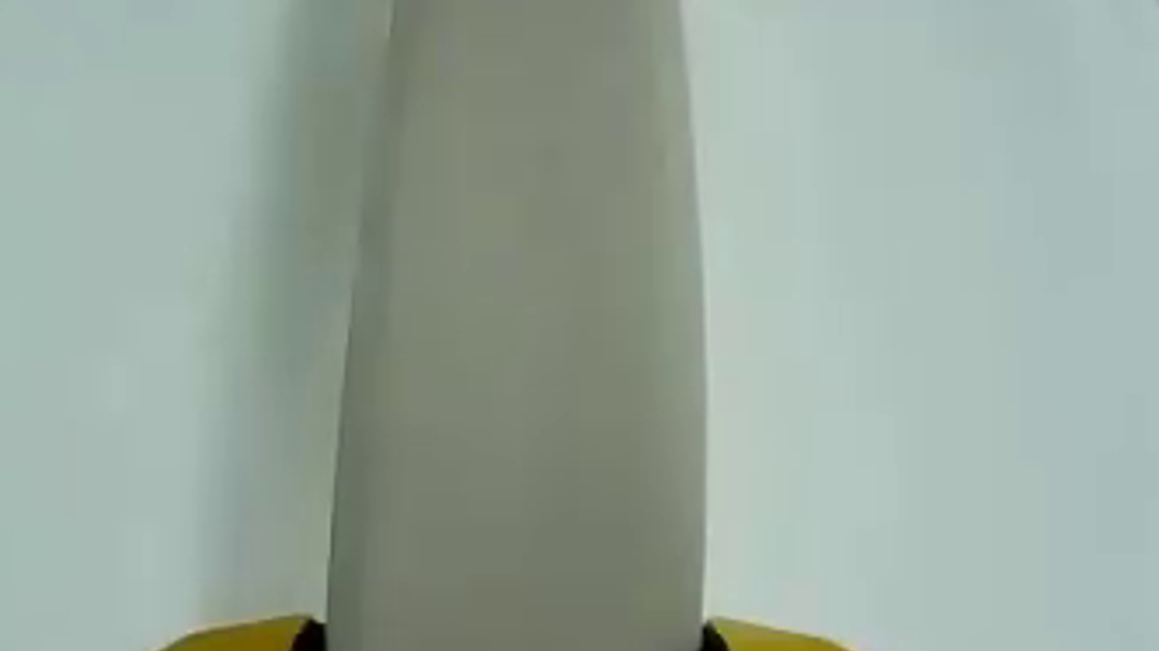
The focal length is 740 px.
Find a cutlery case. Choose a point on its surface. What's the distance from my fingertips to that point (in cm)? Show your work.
Where the fingertips would meet: pixel (574, 597), depth ≈ 12.8 cm
Cutlery case: pixel (516, 266), depth ≈ 10.6 cm
Ahead = object depth - fingertip depth = 10.6 - 12.8 = -2.2 cm
Right of the fingertips ≈ -1.1 cm
Down from the fingertips ≈ -6.0 cm
Distance = √(ahead² + right² + down²) = √((-2.2)² + (-1.1)² + (-6.0)²) = 6.5 cm
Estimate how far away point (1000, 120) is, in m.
0.208
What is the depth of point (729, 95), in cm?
19.8
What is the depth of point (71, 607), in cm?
14.5
